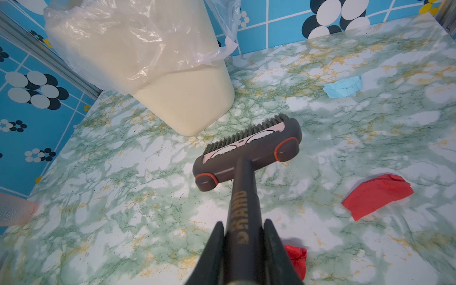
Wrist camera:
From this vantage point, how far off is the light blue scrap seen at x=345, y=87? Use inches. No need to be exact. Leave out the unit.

13

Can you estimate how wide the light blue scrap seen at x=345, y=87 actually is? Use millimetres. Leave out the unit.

37

